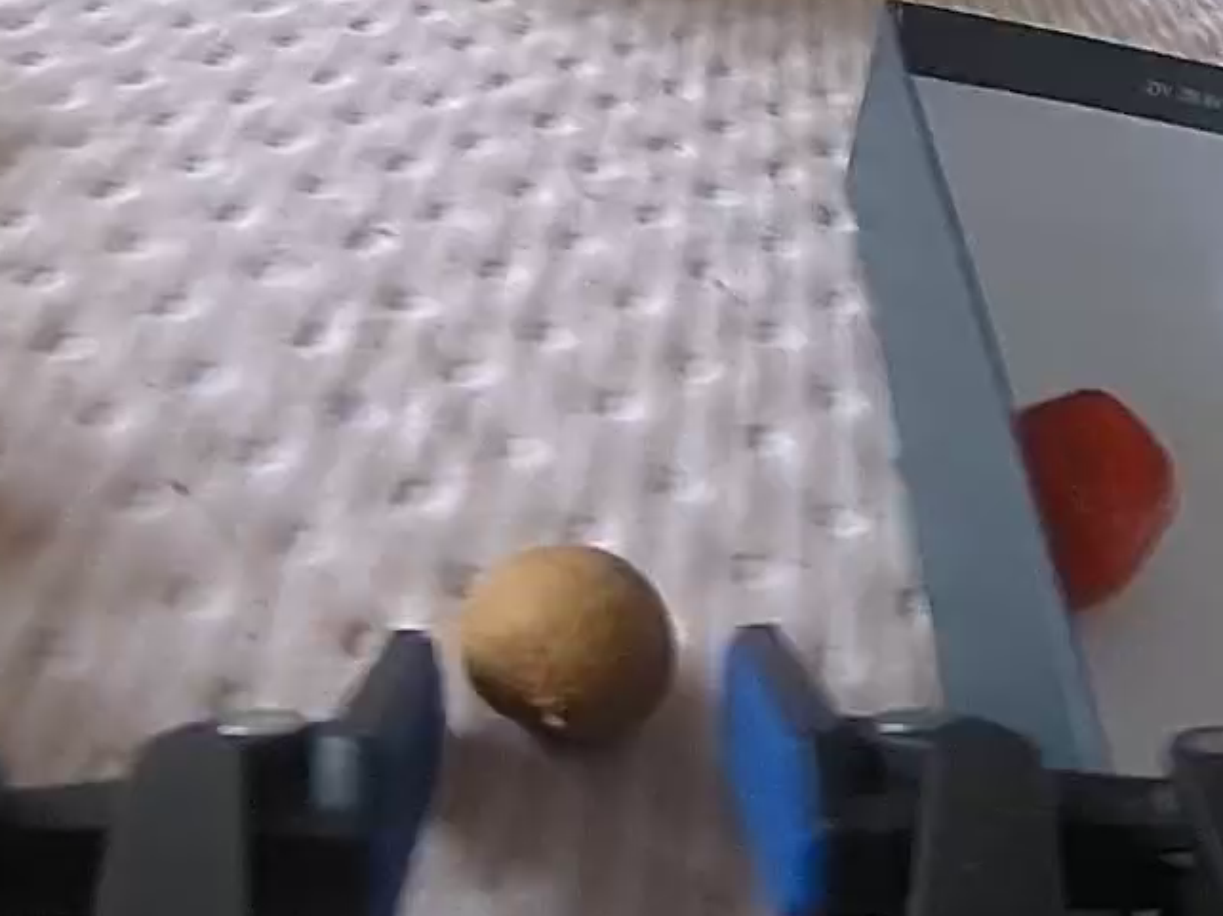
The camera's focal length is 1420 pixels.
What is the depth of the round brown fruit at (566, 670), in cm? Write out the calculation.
Physical size ≈ 2.4 cm
Endpoints: (566, 545), (566, 743)
Size in pixels = 743 - 545 = 198 px
Depth = focal length · physical size / size in pixels = 1420 · 2.4 / 198 = 17.2 cm
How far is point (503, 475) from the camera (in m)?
0.211
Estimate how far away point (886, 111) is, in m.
0.263
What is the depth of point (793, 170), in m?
0.304
